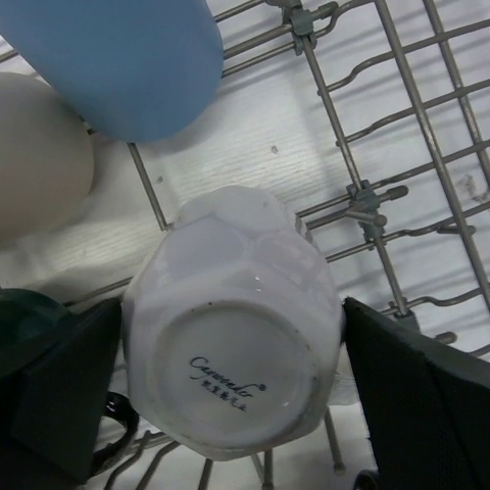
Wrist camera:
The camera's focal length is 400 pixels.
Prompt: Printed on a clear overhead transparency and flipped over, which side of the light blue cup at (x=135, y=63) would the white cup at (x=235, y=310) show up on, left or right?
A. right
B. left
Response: B

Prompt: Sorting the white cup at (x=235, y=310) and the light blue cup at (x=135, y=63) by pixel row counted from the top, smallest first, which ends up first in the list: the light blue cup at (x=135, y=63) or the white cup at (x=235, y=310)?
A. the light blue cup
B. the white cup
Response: A

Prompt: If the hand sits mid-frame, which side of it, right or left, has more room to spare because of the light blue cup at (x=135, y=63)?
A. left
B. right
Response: B

